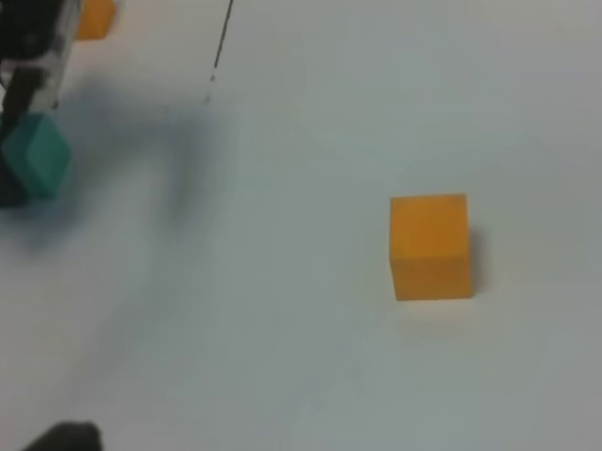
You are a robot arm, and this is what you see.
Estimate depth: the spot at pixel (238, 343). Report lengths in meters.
Close to 0.415 meters.
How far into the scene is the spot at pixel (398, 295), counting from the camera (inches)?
That's 16.3 inches.
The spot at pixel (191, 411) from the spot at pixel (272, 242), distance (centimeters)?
~11.1 centimeters
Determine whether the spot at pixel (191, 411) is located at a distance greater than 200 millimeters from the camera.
Yes.
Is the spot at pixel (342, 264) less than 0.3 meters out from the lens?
No.
